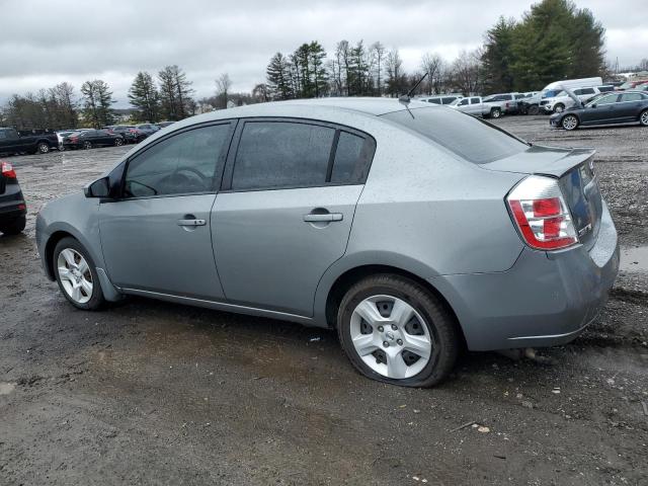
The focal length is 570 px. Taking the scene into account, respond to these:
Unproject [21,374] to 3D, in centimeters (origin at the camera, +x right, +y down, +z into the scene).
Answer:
(-208, 90, 392)

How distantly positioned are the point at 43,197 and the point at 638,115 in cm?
2199

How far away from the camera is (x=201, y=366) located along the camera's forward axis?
12.6 feet

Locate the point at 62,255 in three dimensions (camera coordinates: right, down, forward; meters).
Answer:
(-2.31, 0.11, 5.04)

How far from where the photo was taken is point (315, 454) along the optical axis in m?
2.79

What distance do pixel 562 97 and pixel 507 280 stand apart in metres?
38.2

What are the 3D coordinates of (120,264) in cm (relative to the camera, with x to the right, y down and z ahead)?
(-160, 17, 450)

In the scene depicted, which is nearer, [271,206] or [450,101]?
[271,206]

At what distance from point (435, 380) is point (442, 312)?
0.42 meters

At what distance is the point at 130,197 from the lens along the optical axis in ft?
14.4

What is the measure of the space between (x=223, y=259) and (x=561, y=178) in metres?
2.13

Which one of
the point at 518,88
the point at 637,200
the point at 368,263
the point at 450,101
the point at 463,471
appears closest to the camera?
the point at 463,471

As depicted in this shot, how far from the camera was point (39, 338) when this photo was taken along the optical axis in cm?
453

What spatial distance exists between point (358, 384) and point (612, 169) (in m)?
10.0

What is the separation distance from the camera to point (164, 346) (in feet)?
13.8

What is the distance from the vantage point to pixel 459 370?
3.51 meters

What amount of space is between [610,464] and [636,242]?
4.17 metres

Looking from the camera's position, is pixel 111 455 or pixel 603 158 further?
pixel 603 158

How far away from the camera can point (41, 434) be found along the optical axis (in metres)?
3.12

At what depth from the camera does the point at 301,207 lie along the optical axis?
3.41 meters

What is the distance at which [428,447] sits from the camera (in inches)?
110

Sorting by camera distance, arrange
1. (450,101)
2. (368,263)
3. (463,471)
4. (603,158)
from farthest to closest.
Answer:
1. (450,101)
2. (603,158)
3. (368,263)
4. (463,471)

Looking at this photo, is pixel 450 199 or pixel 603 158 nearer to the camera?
pixel 450 199
